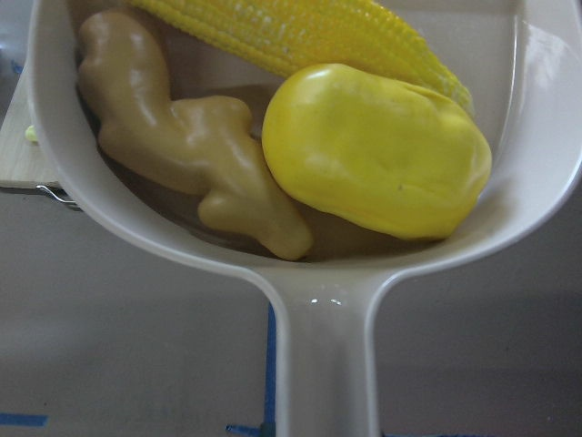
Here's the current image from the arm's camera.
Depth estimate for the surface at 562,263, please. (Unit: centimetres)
I'd estimate 40.5 centimetres.
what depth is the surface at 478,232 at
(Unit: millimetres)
About 164 millimetres from the camera.
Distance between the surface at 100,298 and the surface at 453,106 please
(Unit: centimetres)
It comes to 38.5 centimetres.
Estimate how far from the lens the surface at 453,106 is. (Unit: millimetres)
About 159 millimetres.
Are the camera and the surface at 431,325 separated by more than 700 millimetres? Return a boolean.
false
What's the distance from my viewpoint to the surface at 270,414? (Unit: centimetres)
37.7 centimetres, roughly.
